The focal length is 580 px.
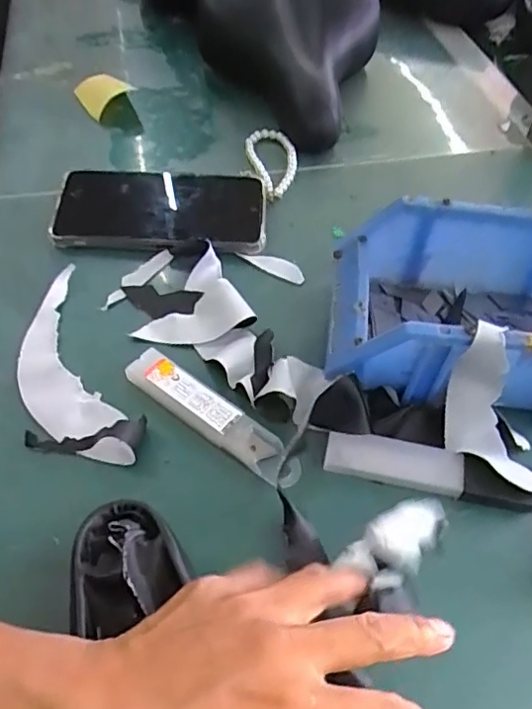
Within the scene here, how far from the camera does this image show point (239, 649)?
19.9cm

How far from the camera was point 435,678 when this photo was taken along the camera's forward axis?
0.981 feet

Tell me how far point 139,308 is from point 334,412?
164mm

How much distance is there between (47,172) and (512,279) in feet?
1.571

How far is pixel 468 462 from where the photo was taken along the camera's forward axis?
344 mm

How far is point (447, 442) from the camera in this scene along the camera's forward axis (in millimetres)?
349

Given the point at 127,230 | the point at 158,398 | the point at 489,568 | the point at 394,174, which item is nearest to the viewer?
the point at 489,568

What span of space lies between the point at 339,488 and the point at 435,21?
0.707 m

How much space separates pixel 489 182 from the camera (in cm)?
60.0

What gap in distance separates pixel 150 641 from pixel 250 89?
547 mm

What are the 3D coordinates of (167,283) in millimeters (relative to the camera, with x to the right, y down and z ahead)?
(-74, -53, 435)

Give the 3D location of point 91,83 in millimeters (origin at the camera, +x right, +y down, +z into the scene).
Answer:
(-179, -278, 593)

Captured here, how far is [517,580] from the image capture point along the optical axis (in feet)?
1.047

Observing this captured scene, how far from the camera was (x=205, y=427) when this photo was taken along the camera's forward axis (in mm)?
351

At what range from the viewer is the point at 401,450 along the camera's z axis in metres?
0.346

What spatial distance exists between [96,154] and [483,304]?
379 millimetres

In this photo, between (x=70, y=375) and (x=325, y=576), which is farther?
(x=70, y=375)

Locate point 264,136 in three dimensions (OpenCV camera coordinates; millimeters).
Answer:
(-1, -210, 560)

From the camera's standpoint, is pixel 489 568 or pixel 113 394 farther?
pixel 113 394

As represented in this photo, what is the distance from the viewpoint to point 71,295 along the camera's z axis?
423 millimetres

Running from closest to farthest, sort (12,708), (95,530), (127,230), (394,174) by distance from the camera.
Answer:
(12,708), (95,530), (127,230), (394,174)

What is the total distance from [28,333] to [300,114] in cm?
34.7

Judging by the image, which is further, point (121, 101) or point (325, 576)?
point (121, 101)
